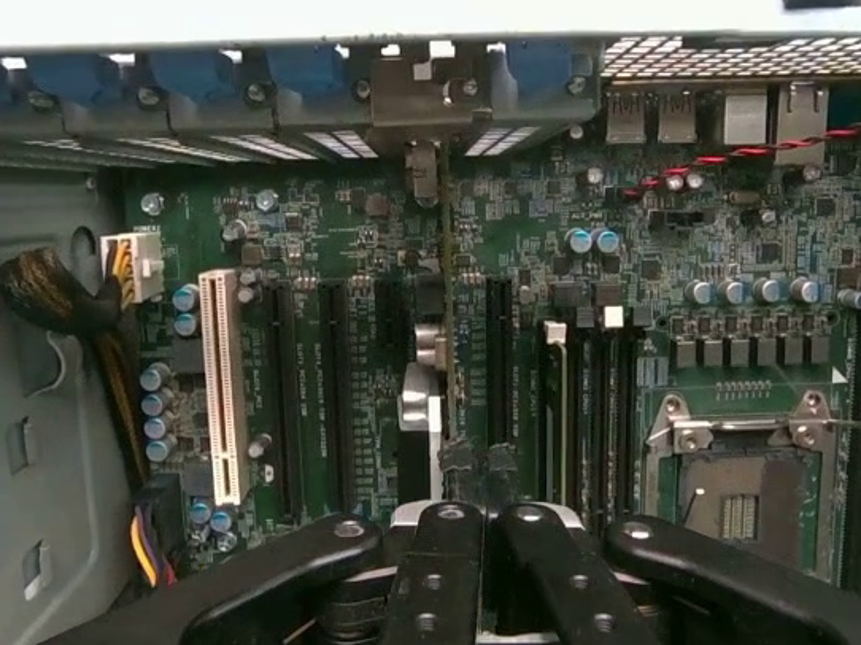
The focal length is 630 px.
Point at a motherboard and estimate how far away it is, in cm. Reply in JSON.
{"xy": [612, 324], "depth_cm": 21.8}
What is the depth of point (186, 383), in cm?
23.7
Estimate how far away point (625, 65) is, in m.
0.176
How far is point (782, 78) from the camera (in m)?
0.193
